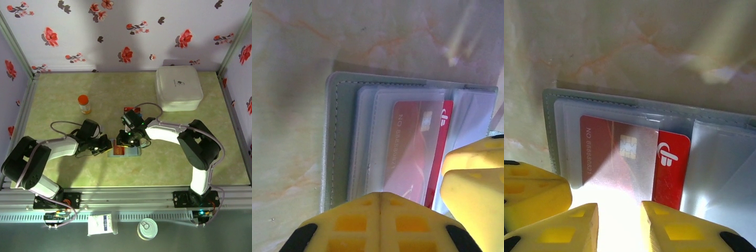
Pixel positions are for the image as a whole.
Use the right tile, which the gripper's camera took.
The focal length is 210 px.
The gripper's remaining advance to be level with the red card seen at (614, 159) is 1.9 centimetres.
